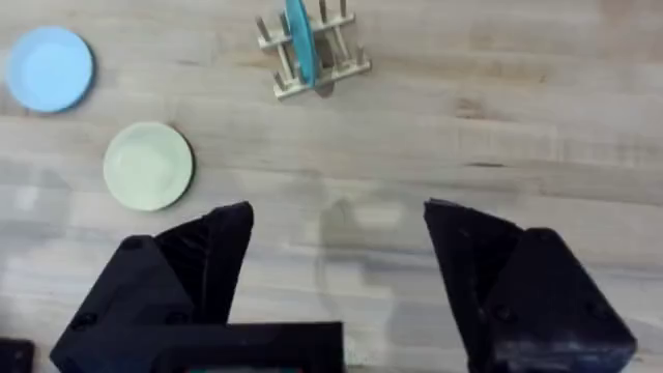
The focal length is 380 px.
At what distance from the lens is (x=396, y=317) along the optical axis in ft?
1.539

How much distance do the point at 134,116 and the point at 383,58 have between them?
0.334 m

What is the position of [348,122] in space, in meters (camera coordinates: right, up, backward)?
(0.016, 0.075, -0.486)

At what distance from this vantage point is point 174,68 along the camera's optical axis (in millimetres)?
499

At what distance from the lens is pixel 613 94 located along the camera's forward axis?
1.570ft

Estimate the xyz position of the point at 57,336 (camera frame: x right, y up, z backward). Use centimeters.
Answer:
(-35.5, -19.8, -48.2)

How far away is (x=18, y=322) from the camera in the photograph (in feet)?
1.590

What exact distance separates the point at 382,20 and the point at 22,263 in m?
0.563

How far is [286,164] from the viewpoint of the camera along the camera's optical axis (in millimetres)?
485

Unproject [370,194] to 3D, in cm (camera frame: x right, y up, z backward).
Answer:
(4.3, -1.7, -47.9)

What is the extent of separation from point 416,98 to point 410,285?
23.6 centimetres

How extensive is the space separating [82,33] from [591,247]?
0.712 meters

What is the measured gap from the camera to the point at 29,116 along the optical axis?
19.70 inches

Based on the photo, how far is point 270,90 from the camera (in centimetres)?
49.3

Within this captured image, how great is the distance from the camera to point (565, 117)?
0.478m

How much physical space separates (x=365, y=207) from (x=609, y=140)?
0.318 m

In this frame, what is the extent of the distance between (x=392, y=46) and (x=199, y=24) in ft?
0.840

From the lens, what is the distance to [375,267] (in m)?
0.473
